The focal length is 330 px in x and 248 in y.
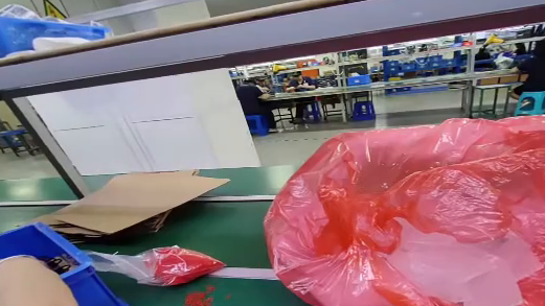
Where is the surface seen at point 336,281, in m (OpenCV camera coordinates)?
(0.095, 0.253, 0.440)

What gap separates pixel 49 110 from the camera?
2.813 meters

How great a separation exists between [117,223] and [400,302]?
0.815m

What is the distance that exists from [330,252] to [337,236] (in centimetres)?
5.1

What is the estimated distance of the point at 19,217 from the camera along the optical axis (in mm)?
1437

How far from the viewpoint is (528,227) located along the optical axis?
0.414 metres

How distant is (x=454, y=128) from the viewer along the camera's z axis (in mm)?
758

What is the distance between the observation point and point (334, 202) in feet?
1.425

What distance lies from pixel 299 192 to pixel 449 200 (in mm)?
321

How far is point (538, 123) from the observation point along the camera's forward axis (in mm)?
628

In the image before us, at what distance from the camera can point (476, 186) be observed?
0.387 metres

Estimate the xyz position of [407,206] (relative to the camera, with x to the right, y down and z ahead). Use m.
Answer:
(0.206, 0.108, 0.463)

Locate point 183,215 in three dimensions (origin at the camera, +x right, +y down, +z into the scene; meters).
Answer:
(-0.357, 0.350, 1.371)

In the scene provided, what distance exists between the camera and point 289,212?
64.7 cm

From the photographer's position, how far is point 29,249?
79.5 centimetres
